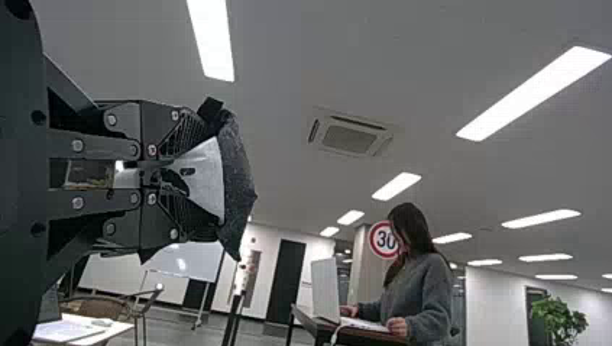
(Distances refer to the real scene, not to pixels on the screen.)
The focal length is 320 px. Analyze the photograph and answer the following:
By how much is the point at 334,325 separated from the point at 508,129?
8.879 ft

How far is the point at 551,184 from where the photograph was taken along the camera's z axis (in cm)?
374.2

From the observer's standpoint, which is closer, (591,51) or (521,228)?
(591,51)

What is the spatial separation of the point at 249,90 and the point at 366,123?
4.050 feet

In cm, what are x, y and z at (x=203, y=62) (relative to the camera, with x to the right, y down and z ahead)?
(-91.4, -98.1, 280.0)

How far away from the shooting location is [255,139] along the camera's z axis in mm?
4035

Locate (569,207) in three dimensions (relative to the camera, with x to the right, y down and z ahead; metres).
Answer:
(3.595, 0.475, 4.192)

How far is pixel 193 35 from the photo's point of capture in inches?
101.69

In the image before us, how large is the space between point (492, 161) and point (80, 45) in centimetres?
442.5

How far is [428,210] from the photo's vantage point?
522.5cm

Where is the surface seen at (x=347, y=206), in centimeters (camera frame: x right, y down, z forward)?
(77.0, 60.9, 575.4)

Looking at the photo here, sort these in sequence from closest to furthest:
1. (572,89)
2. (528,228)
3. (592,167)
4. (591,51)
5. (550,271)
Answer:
(591,51) < (572,89) < (592,167) < (528,228) < (550,271)

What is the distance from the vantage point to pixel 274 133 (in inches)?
150.43

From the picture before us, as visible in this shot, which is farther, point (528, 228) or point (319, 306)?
point (528, 228)

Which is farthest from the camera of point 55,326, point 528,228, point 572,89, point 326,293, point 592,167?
point 528,228

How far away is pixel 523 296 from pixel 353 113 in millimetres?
6844

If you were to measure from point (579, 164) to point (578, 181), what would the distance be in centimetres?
45.7

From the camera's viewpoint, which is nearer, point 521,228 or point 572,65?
point 572,65

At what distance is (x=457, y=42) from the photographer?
7.082 feet

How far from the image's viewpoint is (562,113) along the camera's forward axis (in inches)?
103.21

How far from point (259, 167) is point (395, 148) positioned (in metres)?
2.119

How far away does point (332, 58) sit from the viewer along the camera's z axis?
252.4cm

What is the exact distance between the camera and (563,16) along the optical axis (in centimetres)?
185.3
